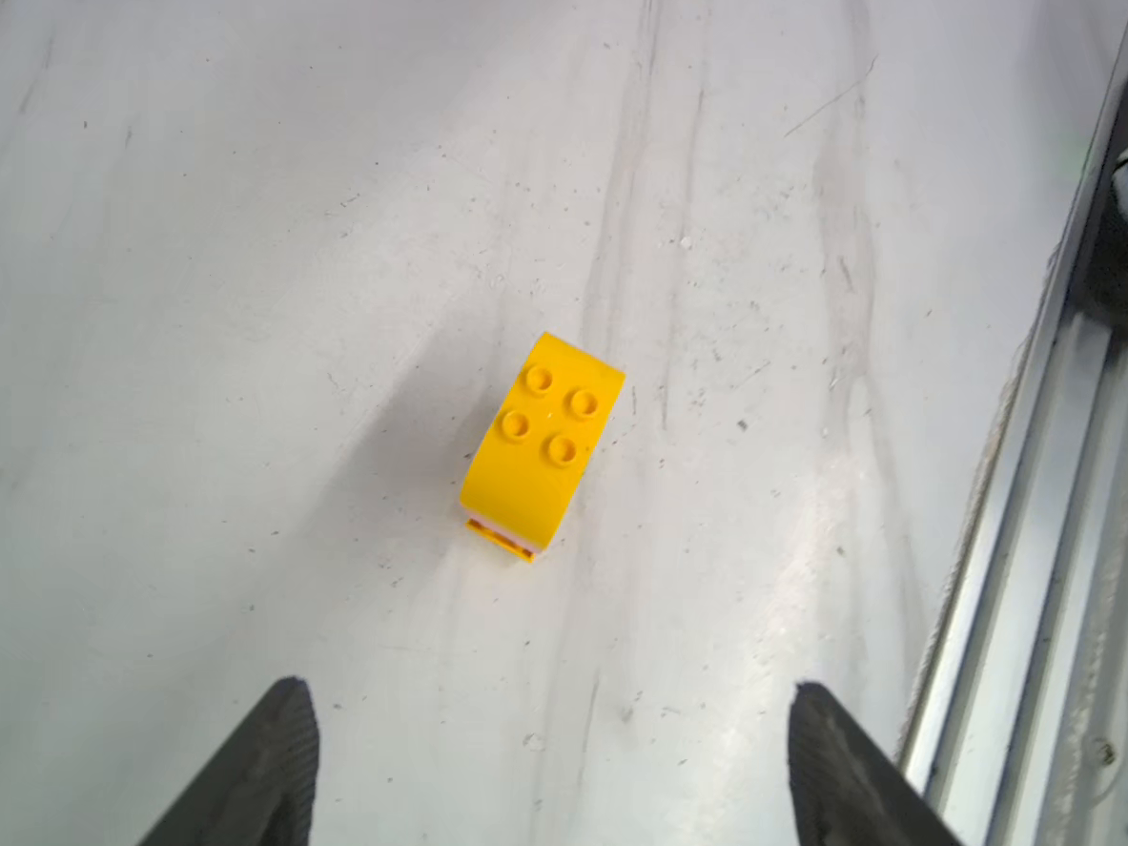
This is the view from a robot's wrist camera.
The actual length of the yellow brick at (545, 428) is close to 63 mm.
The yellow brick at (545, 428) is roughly 32 mm across.
